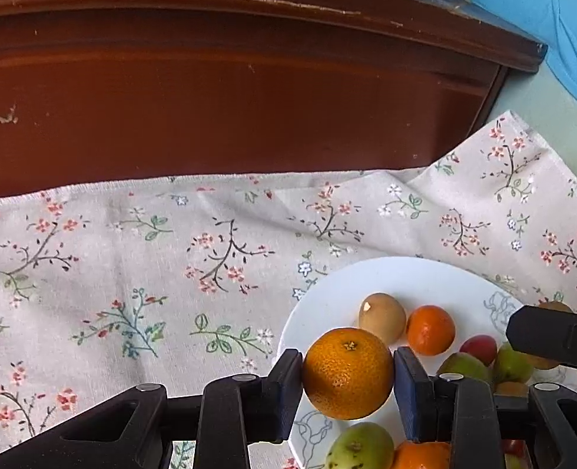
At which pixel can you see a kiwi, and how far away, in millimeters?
(383,316), 237 millimeters

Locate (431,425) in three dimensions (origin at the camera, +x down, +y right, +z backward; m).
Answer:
(0.049, 0.036, -0.101)

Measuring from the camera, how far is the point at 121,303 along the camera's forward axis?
23.8 centimetres

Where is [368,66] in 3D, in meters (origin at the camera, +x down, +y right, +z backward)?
(-0.120, 0.054, -0.294)

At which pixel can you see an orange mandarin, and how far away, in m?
(348, 372), 0.138 m

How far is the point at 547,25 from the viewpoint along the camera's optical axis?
302mm

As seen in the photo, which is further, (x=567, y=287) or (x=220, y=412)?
(x=567, y=287)

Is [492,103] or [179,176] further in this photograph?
[492,103]

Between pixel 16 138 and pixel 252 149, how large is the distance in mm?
170

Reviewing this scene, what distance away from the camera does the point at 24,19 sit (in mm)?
194

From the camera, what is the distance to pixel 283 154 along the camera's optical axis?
33.1cm

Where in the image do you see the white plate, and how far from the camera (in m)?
[410,273], 0.287 m

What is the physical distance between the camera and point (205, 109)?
0.923ft

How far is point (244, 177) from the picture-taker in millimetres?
327

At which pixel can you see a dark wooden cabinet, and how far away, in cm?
[209, 93], 27.4 cm

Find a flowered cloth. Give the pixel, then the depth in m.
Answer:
(86, 282), 0.241 m

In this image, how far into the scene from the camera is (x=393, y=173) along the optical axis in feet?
1.211

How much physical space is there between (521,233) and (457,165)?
0.081 m

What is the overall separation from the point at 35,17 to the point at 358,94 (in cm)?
22.7

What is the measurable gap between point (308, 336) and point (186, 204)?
0.414ft

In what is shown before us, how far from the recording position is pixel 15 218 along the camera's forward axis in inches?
10.04

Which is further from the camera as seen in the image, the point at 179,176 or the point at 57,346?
the point at 179,176
